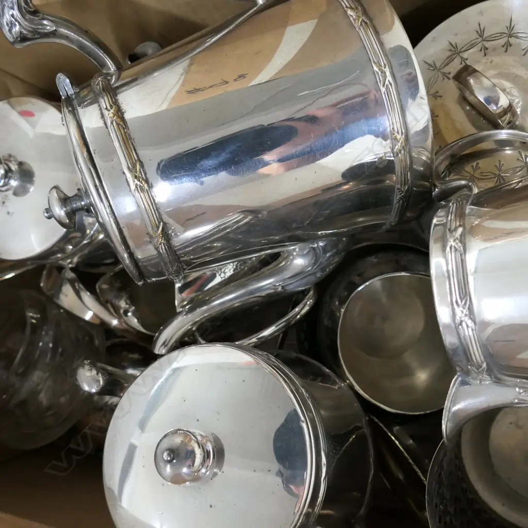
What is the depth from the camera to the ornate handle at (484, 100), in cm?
45.0
